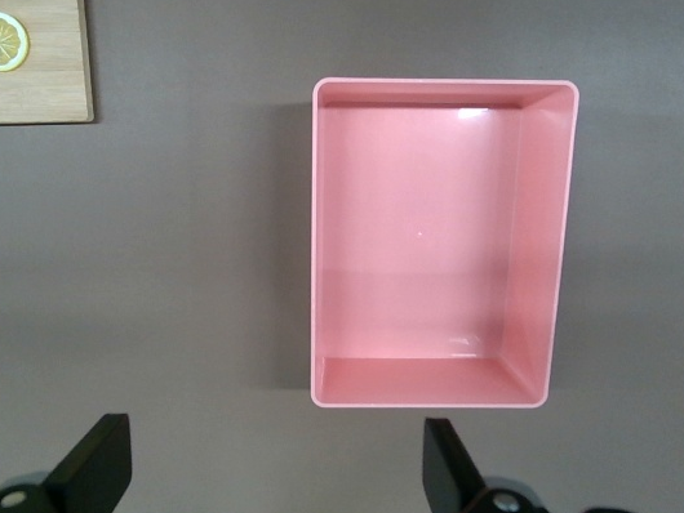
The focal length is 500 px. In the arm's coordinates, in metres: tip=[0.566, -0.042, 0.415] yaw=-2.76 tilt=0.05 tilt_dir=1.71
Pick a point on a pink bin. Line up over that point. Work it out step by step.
Pink bin: pixel (442, 175)
Spot straight below the gripper: (305, 239)
Error right in the image ≈ 0.153 m
Error up in the image ≈ 0.071 m
Image right, in the arm's axes = (cos(yaw), sin(yaw)) = (cos(-2.76), sin(-2.76)) = (-0.928, -0.372)
Image up, in the arm's axes = (-sin(yaw), cos(yaw)) = (0.372, -0.928)
Move = error right × image right + error up × image up = 0.153 × (-0.928, -0.372) + 0.071 × (0.372, -0.928) = (-0.116, -0.123) m
New position = tip + move = (0.566, -0.042) + (-0.116, -0.123) = (0.450, -0.165) m
Length of the move = √((-0.116)² + (-0.123)²) = 0.169 m
Lined up already (within 0.02 m)? 0.169 ≥ 0.02, so no
